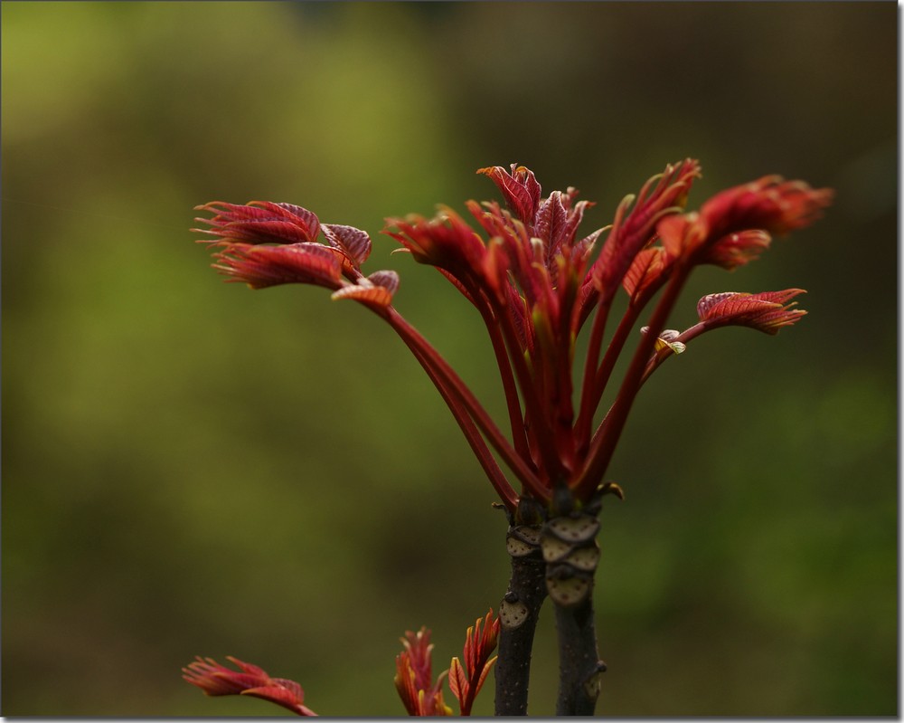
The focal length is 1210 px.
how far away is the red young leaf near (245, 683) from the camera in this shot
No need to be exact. 13 in
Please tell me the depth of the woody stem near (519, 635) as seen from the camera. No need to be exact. 12 in
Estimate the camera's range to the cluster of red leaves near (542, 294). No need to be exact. 11 in
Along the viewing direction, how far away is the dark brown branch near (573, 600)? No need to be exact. 11 in
